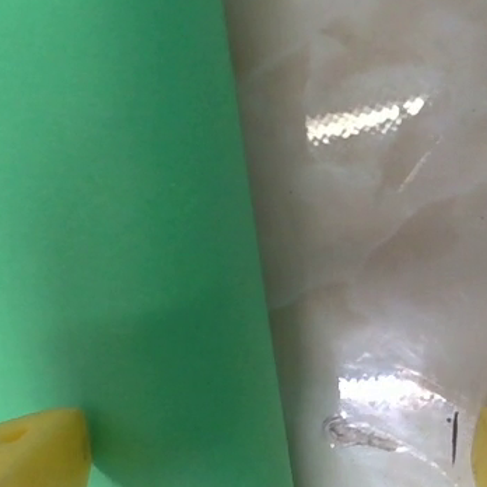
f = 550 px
| end-effector offset to the green sheet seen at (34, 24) (centimeters) | left by 3.5 / up by 6.4 / forward by 1.3 |
